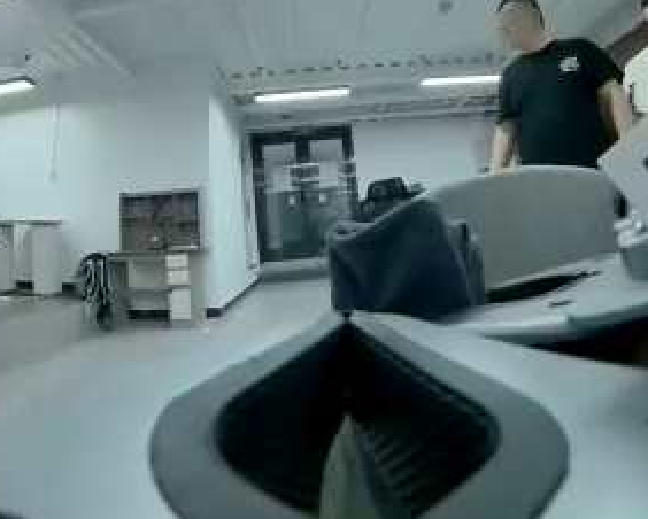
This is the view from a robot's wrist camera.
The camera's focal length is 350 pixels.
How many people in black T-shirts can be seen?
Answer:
One
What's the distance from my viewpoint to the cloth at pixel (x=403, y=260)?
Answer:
0.14 m
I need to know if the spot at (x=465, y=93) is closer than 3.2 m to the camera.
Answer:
No
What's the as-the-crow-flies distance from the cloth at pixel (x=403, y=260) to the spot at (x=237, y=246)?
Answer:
4.13 m
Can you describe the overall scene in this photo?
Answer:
This looks like an office or workroom with white walls, ceiling lights and a set of dark-framed doors at the back. A gripper with dark ridged inner surfaces fills the foreground, with a dark grey fabric item just beyond it. A person in a black T-shirt stands on the right, and a desk with a small shelf unit is against the wall on the left.
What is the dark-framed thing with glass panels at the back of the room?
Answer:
It is a set of double doors.
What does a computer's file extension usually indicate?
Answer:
The type of file
